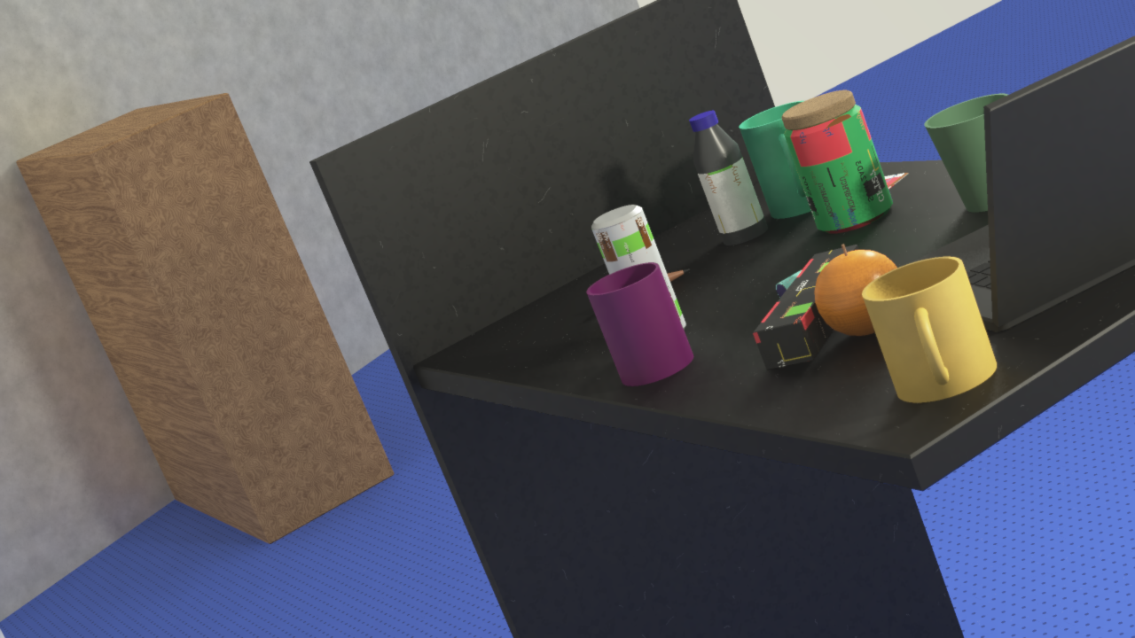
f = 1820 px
Of the box at (796, 319) and the surface at (405, 199), is the latter farther from the camera? (Y/N)
Y.

What is the depth value of the jar at (836, 162)?
190 cm.

In this picture, how far from the camera is the mug at (929, 330)?
I'd estimate 134 cm.

I want to know how far the surface at (61, 441) is from the camera.
About 496 cm from the camera.

Camera-to-surface at (1034, 313) range?
148 cm from the camera.

